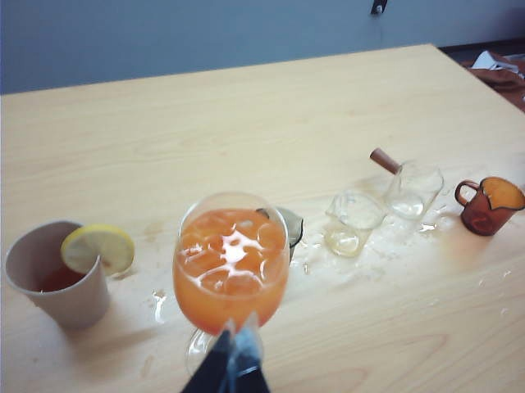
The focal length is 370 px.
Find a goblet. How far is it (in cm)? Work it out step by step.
Position in the image: (231, 262)
Edge pixels: (174, 286), (287, 273)
Size in the image = sqrt((287 - 174)**2 + (286 - 273)**2) = 114 px
Real size ~ 7.2 cm
Depth = focal length * real size / size in the image = 370 * 7.2 / 114 = 23.4 cm
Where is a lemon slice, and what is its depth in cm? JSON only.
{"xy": [98, 248], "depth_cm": 32.0}
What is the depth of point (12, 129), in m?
0.54
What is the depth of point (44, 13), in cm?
139.7
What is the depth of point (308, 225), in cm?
48.5
